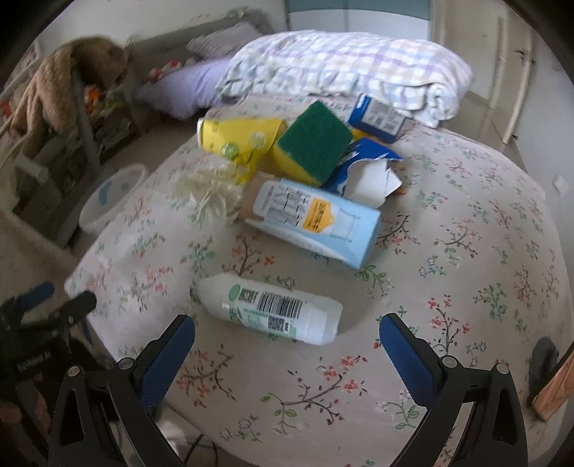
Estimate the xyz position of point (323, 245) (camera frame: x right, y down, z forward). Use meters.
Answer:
(0.027, -0.006, 0.170)

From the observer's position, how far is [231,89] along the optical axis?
20.32 inches

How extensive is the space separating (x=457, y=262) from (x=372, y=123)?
8.69 inches

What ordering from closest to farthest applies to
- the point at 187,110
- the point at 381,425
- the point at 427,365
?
the point at 427,365
the point at 381,425
the point at 187,110

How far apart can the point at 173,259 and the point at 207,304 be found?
90 millimetres

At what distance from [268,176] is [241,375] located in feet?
0.55

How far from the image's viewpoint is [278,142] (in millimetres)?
175

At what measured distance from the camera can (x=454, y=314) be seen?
0.15m

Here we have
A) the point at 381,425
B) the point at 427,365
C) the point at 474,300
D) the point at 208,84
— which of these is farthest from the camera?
the point at 208,84

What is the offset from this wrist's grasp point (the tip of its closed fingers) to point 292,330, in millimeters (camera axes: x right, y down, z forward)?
(2, 14, 8)

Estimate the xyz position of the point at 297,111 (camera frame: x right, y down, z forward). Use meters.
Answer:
(0.019, -0.289, 0.387)

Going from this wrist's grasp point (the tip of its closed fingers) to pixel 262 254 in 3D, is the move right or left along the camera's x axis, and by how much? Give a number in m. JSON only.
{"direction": "left", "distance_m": 0.026}

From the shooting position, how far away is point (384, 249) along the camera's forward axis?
0.20 m

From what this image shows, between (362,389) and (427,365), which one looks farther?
(362,389)

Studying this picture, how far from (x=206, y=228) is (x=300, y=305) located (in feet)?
0.49

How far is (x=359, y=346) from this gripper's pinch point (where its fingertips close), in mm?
68

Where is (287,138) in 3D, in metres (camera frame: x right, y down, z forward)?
(-0.001, -0.100, 0.177)

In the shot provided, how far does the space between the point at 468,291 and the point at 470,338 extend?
0.05m

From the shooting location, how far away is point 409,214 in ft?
0.71

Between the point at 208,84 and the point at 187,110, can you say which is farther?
the point at 187,110

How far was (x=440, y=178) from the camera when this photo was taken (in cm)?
25.1

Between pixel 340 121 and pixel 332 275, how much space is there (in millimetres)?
160

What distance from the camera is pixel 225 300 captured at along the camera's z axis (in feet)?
0.49

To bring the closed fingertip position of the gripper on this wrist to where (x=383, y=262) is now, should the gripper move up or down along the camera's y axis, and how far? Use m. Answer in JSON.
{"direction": "up", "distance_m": 0.028}

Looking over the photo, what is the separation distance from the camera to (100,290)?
7.75 inches

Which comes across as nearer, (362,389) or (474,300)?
(362,389)

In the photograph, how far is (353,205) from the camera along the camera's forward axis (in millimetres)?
164
